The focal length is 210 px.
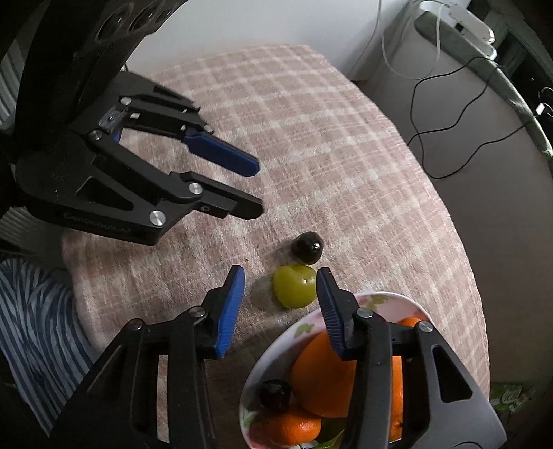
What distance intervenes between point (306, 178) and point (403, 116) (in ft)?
1.53

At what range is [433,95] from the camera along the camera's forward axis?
34.1 cm

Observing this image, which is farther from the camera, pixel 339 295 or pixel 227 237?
pixel 227 237

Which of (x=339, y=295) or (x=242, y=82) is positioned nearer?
(x=339, y=295)

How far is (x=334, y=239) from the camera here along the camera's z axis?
0.18 metres

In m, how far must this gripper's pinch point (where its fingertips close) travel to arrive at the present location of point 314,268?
0.05

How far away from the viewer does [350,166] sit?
0.22 m

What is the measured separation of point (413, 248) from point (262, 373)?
188mm

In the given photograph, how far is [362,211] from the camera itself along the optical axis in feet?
0.65

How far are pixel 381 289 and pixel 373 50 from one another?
594 millimetres

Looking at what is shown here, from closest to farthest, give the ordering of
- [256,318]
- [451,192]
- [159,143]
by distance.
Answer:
[256,318] < [159,143] < [451,192]

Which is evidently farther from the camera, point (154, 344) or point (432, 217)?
point (432, 217)

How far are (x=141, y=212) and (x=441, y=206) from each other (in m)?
0.31

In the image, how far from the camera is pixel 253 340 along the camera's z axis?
14.3 cm

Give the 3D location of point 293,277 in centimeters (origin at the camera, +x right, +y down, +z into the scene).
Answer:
(1.1, 4.1, 14.4)

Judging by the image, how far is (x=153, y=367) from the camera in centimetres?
5.6

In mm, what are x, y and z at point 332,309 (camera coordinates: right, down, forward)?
(24, 40, 84)

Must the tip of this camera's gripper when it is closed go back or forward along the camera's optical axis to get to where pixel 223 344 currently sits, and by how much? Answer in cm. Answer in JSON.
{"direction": "back", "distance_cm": 6.0}

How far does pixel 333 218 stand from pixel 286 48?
0.33 meters

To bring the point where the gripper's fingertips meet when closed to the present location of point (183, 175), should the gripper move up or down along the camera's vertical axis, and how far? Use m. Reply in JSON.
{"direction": "up", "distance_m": 0.059}

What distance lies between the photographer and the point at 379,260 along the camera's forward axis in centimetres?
18.3

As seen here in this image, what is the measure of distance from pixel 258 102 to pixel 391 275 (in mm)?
244

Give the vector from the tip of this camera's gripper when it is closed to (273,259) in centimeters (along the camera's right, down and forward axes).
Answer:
(-0.5, -0.3, 4.2)

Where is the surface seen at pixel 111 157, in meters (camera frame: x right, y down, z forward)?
(-0.078, -0.028, 0.074)

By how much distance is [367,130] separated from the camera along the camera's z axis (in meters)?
0.24

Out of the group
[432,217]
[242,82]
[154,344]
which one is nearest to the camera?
[154,344]

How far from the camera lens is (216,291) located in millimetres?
94
